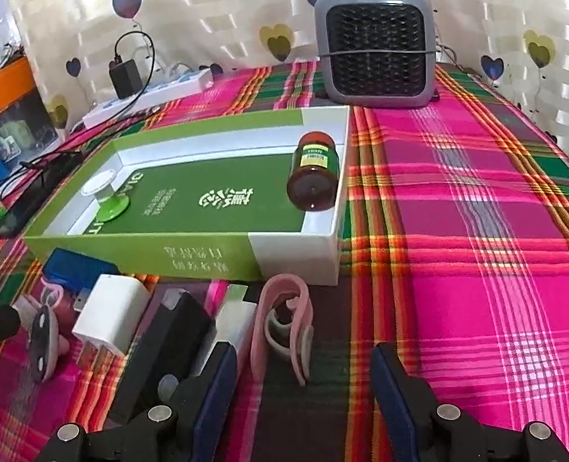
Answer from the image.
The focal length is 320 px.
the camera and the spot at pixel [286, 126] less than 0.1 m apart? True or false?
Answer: false
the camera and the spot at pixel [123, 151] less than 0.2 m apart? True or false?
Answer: false
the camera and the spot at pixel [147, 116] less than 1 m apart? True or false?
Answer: true
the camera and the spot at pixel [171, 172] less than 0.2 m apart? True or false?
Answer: false
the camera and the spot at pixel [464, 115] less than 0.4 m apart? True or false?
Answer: true
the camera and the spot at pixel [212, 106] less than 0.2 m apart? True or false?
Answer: false
